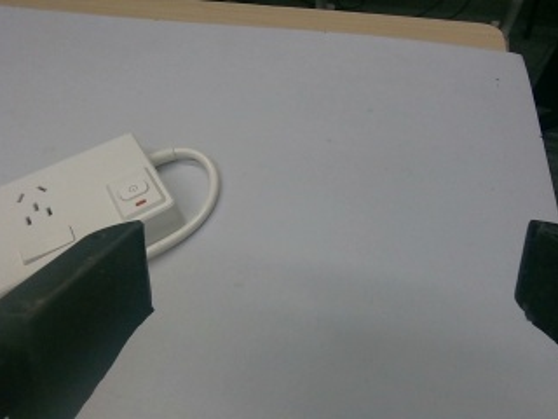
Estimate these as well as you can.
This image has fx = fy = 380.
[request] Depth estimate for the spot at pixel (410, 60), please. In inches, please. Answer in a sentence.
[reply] The spot at pixel (410, 60) sits 14.5 inches from the camera.
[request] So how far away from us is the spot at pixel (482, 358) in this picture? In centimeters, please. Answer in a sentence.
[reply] The spot at pixel (482, 358) lies at roughly 19.9 centimeters from the camera.
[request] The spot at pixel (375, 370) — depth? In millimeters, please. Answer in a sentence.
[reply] The camera is separated from the spot at pixel (375, 370) by 200 millimeters.
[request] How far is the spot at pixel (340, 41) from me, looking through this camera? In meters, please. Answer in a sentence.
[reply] From where the picture was taken, the spot at pixel (340, 41) is about 0.394 meters away.
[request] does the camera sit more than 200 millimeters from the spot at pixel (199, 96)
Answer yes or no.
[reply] Yes.
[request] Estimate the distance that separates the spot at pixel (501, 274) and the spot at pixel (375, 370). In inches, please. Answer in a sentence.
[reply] The segment joining the spot at pixel (501, 274) and the spot at pixel (375, 370) has a length of 4.0 inches.
